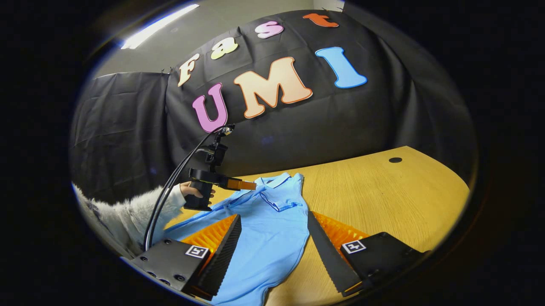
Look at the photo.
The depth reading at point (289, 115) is 62 centimeters.
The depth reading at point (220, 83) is 67 centimeters.
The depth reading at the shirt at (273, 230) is 26 centimeters.
